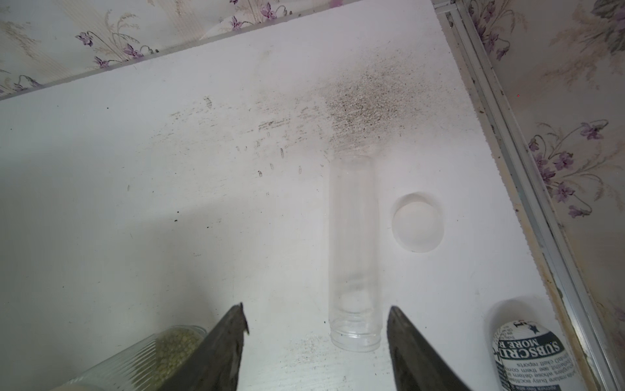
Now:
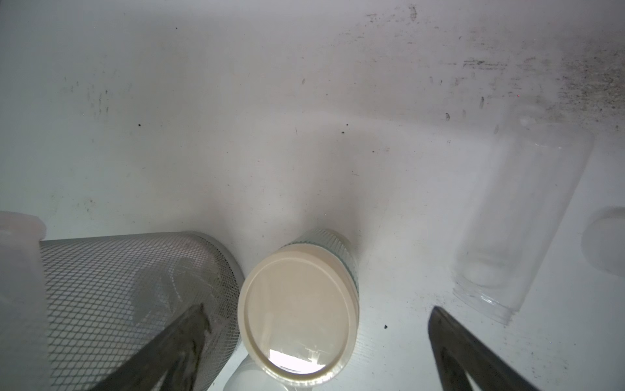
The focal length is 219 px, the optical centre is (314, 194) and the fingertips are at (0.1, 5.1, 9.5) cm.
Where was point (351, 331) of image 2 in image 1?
out of view
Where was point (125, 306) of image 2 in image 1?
out of view
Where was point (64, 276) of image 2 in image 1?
out of view
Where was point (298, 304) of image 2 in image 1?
out of view
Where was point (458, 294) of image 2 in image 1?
[330, 331]
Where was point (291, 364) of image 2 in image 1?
out of view
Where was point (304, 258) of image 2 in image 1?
out of view
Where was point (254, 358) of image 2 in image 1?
out of view
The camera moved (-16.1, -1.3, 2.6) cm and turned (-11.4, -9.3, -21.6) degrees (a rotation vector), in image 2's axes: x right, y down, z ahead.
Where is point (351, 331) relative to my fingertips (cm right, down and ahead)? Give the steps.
Match in image 1: out of view, so can't triangulate
Depth ~ 13.2 cm
Right of the camera ~ 2.2 cm
Down from the camera ~ 7.7 cm
Offset = (right, down, depth) - fingertips = (2.2, 7.7, 13.2) - (0.1, 5.1, 9.5) = (2.1, 2.6, 3.7) cm
Between the fingers? no
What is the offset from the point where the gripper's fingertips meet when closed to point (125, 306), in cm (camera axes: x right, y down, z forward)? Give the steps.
Match in image 1: out of view, so can't triangulate
Depth ~ 16.1 cm
Right of the camera ~ -14.0 cm
Down from the camera ~ 7.7 cm
Offset = (right, down, depth) - fingertips = (-14.0, 7.7, 16.1) - (0.1, 5.1, 9.5) = (-14.1, 2.6, 6.6) cm
Between the fingers? no
